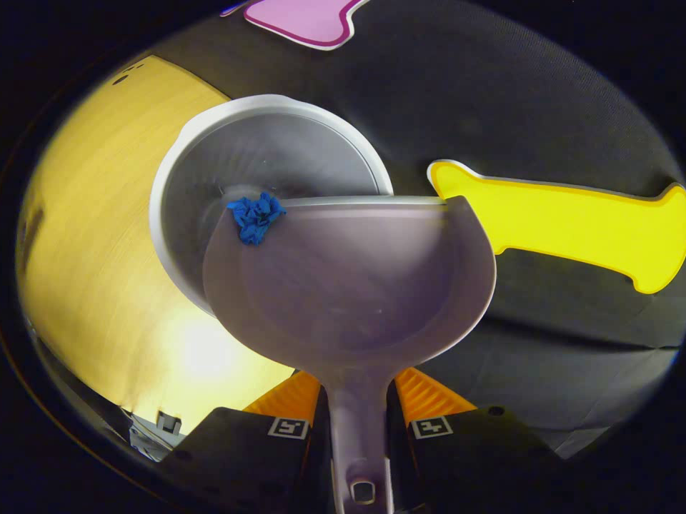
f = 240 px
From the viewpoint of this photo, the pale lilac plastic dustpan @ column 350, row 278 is 0.174 meters away.
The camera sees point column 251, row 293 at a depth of 0.165 meters.
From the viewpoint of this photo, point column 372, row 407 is 0.086 meters away.
